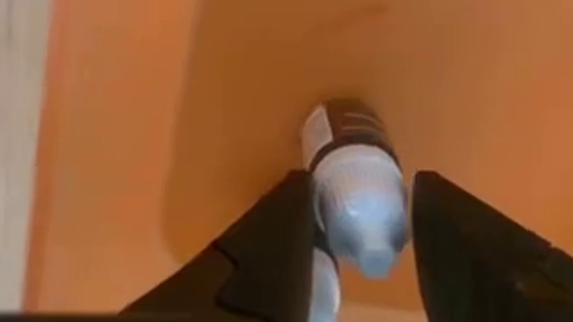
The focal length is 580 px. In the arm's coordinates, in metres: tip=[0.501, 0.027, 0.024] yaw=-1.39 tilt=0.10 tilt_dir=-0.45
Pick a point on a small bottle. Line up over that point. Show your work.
Small bottle: at (348, 152)
Spot straight below the gripper: (359, 216)
Gap right in the image ≈ -0.003 m
Gap up in the image ≈ 0.013 m
Image right, in the arm's axes = (cos(yaw), sin(yaw)) = (cos(-1.39), sin(-1.39)) = (0.180, -0.984)
Image up, in the arm's axes = (-sin(yaw), cos(yaw)) = (0.984, 0.180)
Move = gap right × image right + gap up × image up = -0.003 × (0.180, -0.984) + 0.013 × (0.984, 0.180) = (0.012, 0.005) m
New position = tip + move = (0.501, 0.027) + (0.012, 0.005) = (0.513, 0.032) m
Distance to move = √(0.012² + 0.005²) = 0.013 m
Already lined up (within 0.02 m)? 0.013 < 0.02, so yes
